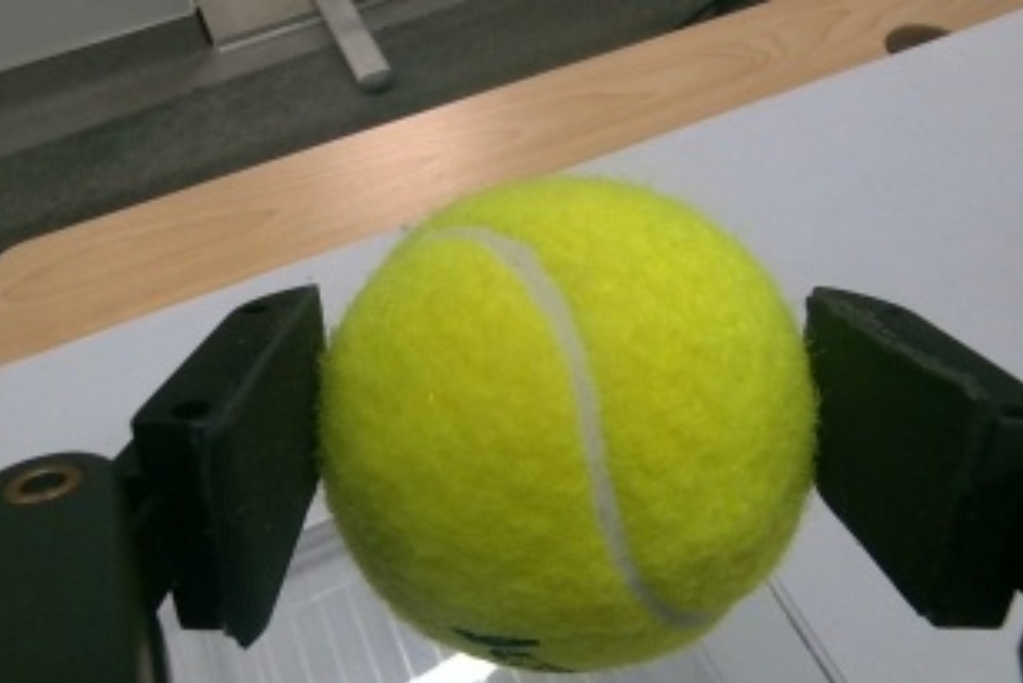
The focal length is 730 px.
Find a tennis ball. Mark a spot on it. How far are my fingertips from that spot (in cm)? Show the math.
Where the fingertips would meet: at (548, 368), depth ≈ 10.8 cm
Tennis ball: at (568, 398), depth ≈ 6.4 cm
Ahead = object depth - fingertip depth = 6.4 - 10.8 = -4.4 cm
Right of the fingertips ≈ 0.0 cm
Down from the fingertips ≈ 0.4 cm
Total distance = √(ahead² + right² + down²) = √((-4.4)² + 0.0² + 0.4²) = 4.4 cm
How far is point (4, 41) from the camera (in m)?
1.483
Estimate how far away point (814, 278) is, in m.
0.322
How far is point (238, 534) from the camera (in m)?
0.073
